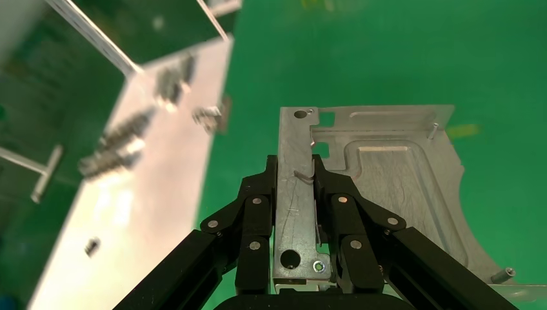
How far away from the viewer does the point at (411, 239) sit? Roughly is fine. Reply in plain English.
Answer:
The z-distance from the camera to the point at (411, 239) is 10 centimeters.
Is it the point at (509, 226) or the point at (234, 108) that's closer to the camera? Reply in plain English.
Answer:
Of the point at (509, 226) and the point at (234, 108), the one in front from the camera's view is the point at (509, 226).
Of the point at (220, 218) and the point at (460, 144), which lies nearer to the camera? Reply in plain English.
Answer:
Depth-wise, of the point at (220, 218) and the point at (460, 144), the nearer is the point at (220, 218).
